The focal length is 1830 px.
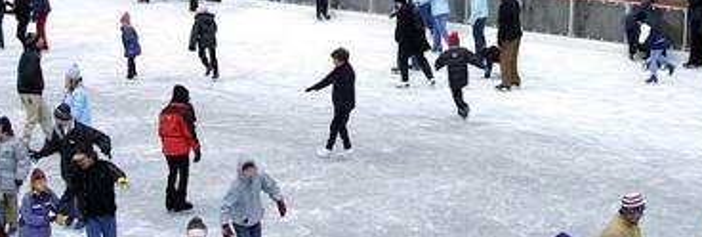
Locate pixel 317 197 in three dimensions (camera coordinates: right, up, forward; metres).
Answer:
(-0.31, -0.73, 16.86)

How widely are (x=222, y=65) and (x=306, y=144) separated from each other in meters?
4.69

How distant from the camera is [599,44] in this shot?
80.1ft

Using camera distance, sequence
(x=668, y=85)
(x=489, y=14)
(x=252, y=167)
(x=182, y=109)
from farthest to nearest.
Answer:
(x=489, y=14) → (x=668, y=85) → (x=182, y=109) → (x=252, y=167)

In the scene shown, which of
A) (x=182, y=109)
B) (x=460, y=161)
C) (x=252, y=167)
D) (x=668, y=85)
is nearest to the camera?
(x=252, y=167)

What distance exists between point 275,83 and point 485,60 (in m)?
2.61

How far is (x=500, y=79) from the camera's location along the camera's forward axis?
22.2 metres

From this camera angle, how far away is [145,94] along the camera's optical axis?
2184 centimetres

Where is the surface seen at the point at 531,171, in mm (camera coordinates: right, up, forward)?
(1766, -514, 17890)

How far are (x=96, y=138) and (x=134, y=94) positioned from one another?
20.4 ft

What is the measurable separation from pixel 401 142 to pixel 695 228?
4255 millimetres

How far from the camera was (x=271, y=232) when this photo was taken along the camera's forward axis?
15.7 meters

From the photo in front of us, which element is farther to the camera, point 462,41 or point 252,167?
point 462,41

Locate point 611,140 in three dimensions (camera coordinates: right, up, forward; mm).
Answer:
(2749, -232, 19238)

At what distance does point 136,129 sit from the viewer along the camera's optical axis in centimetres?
2000

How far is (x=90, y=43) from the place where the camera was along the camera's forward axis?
83.6 ft

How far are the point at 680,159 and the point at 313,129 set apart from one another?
4.04m

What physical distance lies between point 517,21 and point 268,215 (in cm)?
591

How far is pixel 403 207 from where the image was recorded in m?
16.5

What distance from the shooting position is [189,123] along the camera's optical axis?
51.0 ft

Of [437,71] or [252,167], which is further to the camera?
[437,71]

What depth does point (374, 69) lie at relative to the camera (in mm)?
23074
